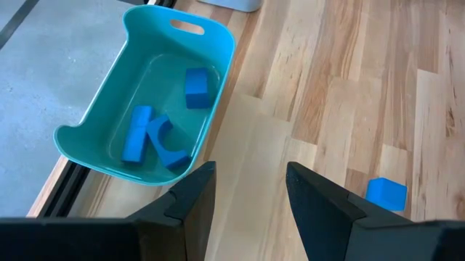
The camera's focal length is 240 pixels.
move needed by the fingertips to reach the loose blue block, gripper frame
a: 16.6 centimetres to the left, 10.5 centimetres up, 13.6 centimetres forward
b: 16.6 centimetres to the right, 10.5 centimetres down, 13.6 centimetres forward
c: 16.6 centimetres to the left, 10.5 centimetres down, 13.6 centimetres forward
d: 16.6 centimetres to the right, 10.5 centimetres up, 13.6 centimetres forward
b: 16.6 centimetres to the right, 10.5 centimetres down, 13.6 centimetres forward
